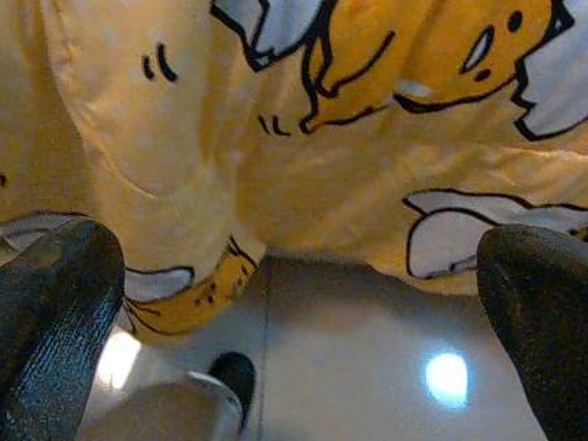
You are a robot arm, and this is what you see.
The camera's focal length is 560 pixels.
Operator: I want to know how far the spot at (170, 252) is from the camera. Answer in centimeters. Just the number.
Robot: 40.9
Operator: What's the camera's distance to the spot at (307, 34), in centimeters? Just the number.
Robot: 31.1
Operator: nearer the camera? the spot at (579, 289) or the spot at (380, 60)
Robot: spot at (579, 289)
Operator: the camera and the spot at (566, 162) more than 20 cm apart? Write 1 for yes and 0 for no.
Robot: 1
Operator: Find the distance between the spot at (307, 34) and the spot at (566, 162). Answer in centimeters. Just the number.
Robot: 21.4
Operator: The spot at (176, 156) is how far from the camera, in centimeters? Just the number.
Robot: 33.7
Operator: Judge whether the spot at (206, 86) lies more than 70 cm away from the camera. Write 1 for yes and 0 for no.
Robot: 0
